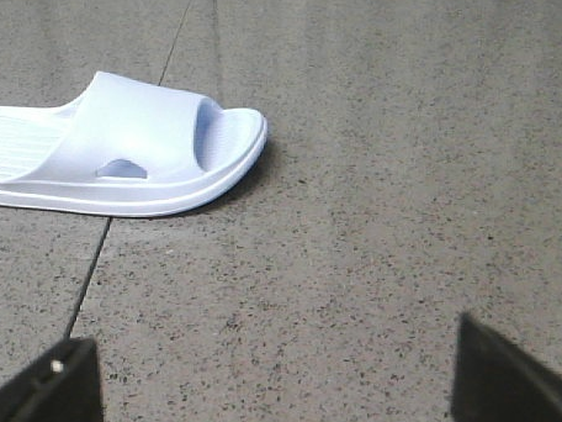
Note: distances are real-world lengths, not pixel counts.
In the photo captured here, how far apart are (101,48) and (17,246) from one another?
283mm

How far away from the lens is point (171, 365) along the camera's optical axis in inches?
11.78

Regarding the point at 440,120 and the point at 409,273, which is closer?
the point at 409,273

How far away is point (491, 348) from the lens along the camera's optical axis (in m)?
0.102

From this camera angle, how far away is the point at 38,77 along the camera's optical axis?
1.763 ft

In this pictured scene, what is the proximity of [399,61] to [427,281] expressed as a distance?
28.3cm

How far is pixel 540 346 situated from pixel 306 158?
201mm

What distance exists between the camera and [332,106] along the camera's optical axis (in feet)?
1.638

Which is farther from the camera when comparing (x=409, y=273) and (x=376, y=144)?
(x=376, y=144)

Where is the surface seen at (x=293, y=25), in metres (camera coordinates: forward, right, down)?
(0.628, 0.013, -0.191)

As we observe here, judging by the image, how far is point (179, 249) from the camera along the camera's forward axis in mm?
364

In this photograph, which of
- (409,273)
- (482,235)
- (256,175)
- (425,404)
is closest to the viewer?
(425,404)

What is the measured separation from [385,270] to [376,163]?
0.109m

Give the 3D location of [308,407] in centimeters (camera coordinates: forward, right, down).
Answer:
(28.2, 1.3, 9.1)

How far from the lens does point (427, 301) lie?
13.15 inches

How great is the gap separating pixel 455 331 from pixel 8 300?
0.792 ft

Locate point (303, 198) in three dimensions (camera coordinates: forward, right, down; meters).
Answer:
(0.404, 0.015, -0.009)

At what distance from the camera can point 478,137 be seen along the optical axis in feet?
1.518

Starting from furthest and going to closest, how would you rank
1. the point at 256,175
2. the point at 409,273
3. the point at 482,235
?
the point at 256,175 > the point at 482,235 > the point at 409,273

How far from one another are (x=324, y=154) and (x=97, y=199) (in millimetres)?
164

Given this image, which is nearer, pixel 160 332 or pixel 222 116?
pixel 160 332

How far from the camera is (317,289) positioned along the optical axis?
1.115ft

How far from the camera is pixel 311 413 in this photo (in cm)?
28.0
